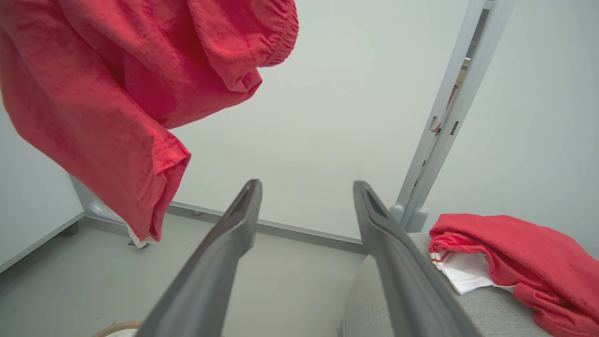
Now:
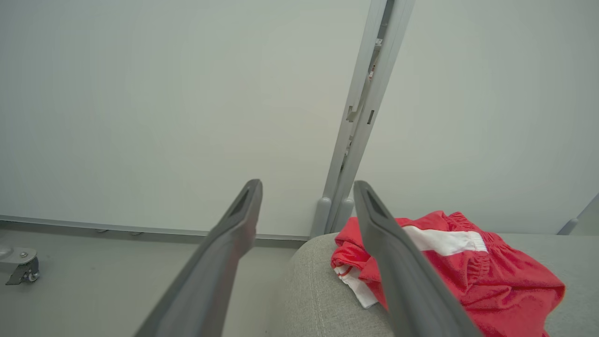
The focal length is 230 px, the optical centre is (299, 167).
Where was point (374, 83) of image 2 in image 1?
[460, 96]
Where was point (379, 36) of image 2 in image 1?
[467, 55]
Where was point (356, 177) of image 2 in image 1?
[433, 187]
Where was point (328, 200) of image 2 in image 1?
[401, 208]
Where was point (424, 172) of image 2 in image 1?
[508, 189]
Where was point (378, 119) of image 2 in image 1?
[462, 130]
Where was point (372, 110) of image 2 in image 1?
[457, 121]
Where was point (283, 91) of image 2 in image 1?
[370, 101]
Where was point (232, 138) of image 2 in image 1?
[319, 142]
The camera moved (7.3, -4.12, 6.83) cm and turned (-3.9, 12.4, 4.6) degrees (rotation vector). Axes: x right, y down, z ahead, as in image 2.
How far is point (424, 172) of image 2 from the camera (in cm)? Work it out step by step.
Match in image 1: (508, 189)
Lens distortion: too large to triangulate
Depth by eye ≈ 64.9 cm
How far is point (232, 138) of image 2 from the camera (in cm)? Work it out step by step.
Match in image 1: (319, 142)
Lens distortion: small
Without the rotation = (319, 142) rotated by (3.9, -12.4, -4.6) degrees = (266, 126)
Shift in x = 266 - 232 = 34 px
Pixels from centre = 266 - 299 = -33 px
Depth = (focal length × move right - pixels from centre × move ahead) / shift = (230 × 7.3 - (-33) × 6.83) / 34 = (1679 - (-225.39)) / 34 = 1904.39 / 34 = 56.0 cm
